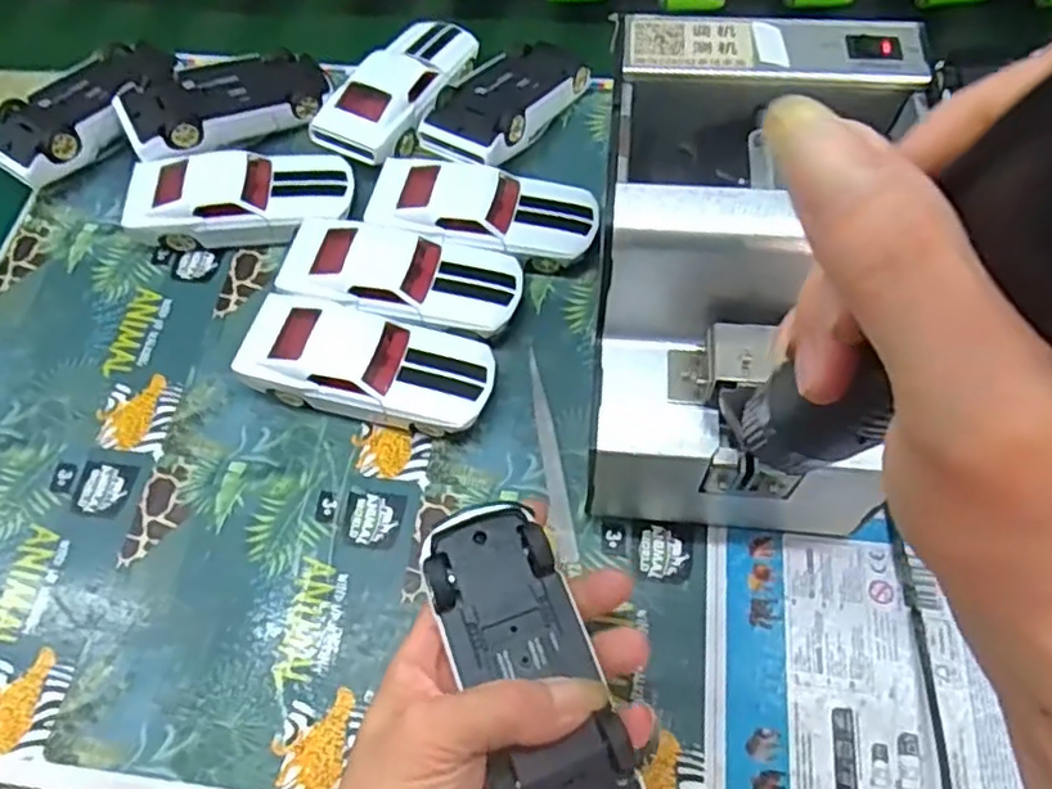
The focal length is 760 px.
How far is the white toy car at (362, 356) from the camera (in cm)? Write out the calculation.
Endpoints: (245, 334), (489, 399)
Physical size ≈ 13.0 cm
Size in the image = √((489 - 245)² + (399 - 334)²) = 253 px
Depth = focal length × physical size / size in the image = 760 × 13.0 / 253 = 39.1 cm
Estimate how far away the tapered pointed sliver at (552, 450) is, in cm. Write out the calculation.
Endpoints: (528, 353), (571, 572)
Physical size ≈ 11.2 cm
Size in the image = √((571 - 528)² + (572 - 353)²) = 223 px
Depth = focal length × physical size / size in the image = 760 × 11.2 / 223 = 38.2 cm
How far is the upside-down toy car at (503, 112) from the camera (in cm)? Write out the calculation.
Endpoints: (430, 154), (577, 58)
Physical size ≈ 10.8 cm
Size in the image = √((577 - 430)² + (154 - 58)²) = 176 px
Depth = focal length × physical size / size in the image = 760 × 10.8 / 176 = 46.6 cm
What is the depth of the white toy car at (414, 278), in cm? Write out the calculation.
Endpoints: (289, 247), (520, 303)
Physical size ≈ 13.0 cm
Size in the image = √((520 - 289)² + (303 - 247)²) = 238 px
Depth = focal length × physical size / size in the image = 760 × 13.0 / 238 = 41.5 cm
